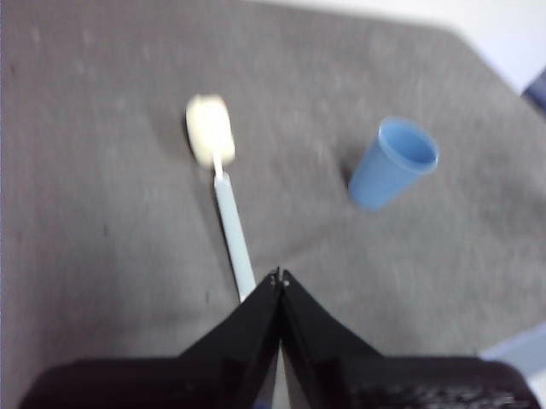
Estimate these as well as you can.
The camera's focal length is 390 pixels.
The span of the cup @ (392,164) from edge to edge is 0.072 meters.
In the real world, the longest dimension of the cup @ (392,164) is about 0.121 meters.
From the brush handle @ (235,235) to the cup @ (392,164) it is 0.203 meters.
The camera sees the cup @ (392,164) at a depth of 0.458 meters.
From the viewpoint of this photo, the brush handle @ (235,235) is 0.419 meters away.
